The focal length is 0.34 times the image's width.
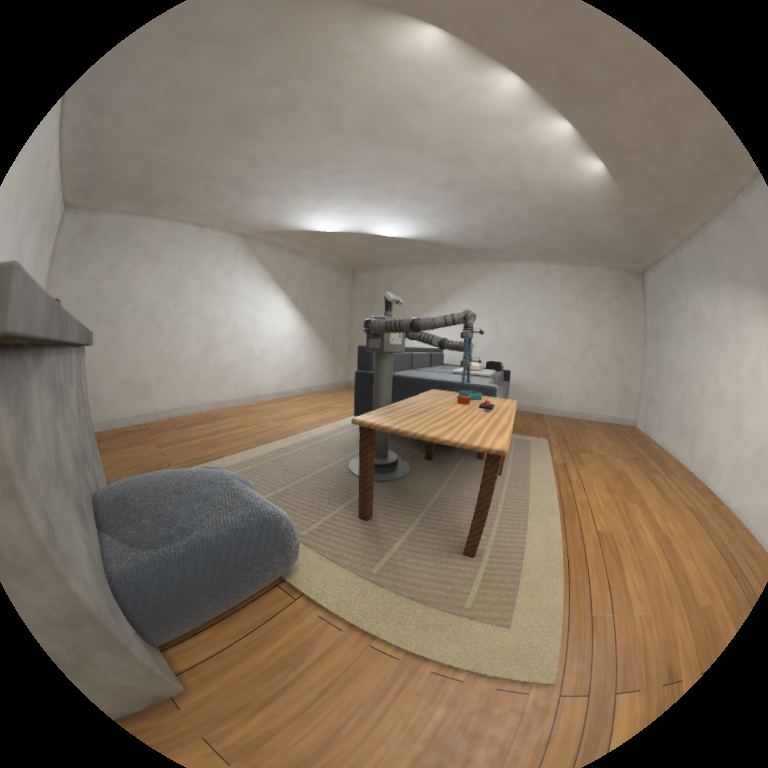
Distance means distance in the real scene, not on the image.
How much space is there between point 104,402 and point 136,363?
2.419 feet

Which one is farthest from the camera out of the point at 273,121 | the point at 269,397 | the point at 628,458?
the point at 269,397

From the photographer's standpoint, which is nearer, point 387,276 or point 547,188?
point 547,188

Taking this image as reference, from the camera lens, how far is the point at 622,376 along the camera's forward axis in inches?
136.01

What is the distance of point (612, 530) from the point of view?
109.2 centimetres

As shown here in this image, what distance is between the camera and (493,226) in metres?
3.14

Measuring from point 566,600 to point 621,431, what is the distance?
402.1cm

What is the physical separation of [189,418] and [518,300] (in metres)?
6.00

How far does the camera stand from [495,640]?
1.958 feet

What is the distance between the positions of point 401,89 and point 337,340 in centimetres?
544.9

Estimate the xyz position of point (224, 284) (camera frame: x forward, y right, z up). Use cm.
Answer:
(348.6, -260.3, 162.4)

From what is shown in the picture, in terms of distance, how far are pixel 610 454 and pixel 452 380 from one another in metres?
2.36

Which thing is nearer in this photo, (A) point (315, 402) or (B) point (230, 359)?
(B) point (230, 359)

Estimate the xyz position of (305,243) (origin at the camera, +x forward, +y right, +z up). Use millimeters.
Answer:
(4274, -1482, 2652)

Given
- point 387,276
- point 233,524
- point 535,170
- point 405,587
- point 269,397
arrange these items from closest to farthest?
point 233,524
point 405,587
point 535,170
point 269,397
point 387,276

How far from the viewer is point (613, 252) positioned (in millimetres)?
2710

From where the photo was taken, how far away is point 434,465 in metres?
2.29

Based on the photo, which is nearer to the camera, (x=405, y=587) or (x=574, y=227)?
(x=405, y=587)

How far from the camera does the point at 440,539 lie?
1.29 meters

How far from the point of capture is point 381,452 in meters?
2.13

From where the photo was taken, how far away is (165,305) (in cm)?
268.7

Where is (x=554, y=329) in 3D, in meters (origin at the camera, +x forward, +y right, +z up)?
(4.109, 3.212, 1.027)

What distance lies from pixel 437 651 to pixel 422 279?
19.126 ft
